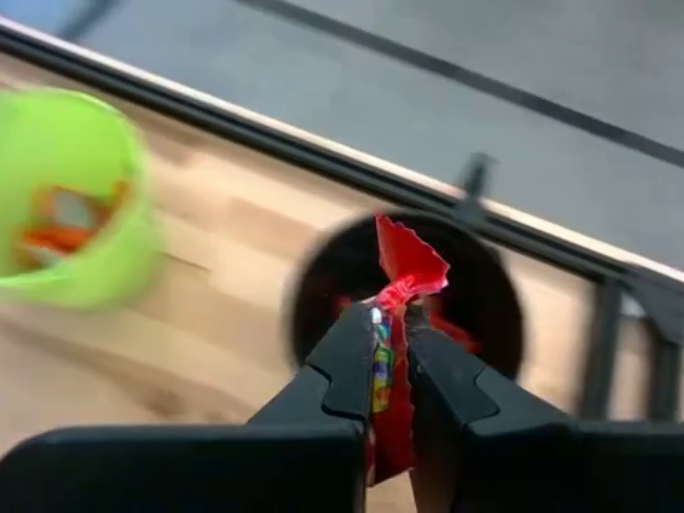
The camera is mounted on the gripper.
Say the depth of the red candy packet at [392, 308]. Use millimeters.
102 millimeters
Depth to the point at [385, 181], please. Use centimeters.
43.3 centimeters
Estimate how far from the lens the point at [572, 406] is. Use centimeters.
37.2 centimeters
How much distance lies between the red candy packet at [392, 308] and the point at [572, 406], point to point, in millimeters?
341 millimeters
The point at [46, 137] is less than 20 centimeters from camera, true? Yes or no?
no
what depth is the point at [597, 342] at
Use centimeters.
38.4 centimeters
